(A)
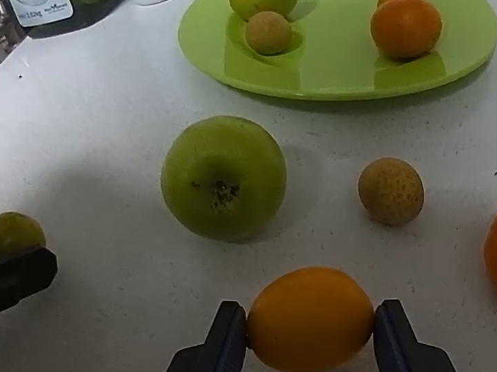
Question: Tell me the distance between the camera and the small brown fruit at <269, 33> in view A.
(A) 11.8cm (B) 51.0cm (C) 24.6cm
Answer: (C) 24.6cm

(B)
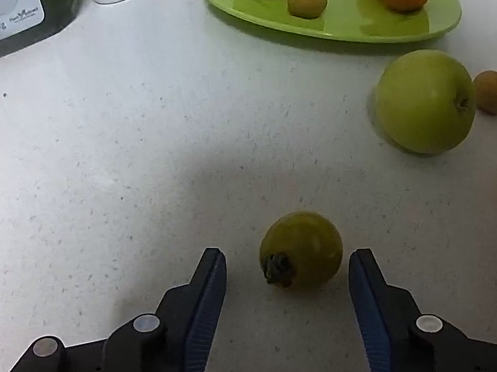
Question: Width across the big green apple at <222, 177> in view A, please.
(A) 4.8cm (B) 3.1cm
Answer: (A) 4.8cm

